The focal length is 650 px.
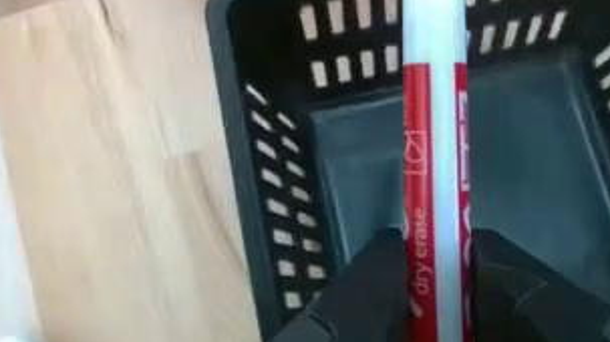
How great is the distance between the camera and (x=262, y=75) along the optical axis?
0.522 feet

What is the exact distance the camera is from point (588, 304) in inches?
2.92

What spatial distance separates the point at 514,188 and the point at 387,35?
5.7cm

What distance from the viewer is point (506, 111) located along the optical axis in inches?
7.30

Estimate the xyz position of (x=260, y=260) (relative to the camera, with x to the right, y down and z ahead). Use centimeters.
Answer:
(-0.8, 1.8, 13.2)

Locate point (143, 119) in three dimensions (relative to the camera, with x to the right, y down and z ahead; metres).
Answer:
(-0.047, -0.015, 0.197)

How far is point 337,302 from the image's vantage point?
78 millimetres

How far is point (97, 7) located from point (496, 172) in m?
0.131

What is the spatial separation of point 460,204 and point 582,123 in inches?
4.06

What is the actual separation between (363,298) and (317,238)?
9.5 cm

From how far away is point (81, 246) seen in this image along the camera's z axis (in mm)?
190

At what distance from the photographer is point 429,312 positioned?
0.097 meters

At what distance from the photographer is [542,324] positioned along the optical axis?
0.230 feet

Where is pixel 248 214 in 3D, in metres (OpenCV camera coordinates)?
(-0.011, 0.009, 0.134)

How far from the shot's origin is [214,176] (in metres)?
0.190

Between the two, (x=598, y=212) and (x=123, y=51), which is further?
(x=123, y=51)

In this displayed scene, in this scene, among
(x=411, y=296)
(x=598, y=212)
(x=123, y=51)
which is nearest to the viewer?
(x=411, y=296)

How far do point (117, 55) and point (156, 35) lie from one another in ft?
0.042

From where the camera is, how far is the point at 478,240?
0.100 metres

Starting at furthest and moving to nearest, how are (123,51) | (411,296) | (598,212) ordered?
(123,51)
(598,212)
(411,296)

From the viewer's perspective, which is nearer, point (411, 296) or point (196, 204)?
point (411, 296)

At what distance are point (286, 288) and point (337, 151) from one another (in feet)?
0.187
